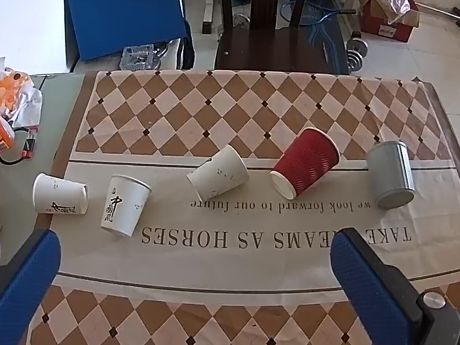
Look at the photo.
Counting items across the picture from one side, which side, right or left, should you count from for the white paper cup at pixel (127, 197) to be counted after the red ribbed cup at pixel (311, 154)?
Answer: right
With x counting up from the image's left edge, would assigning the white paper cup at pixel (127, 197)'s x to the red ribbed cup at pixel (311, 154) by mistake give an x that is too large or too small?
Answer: too small
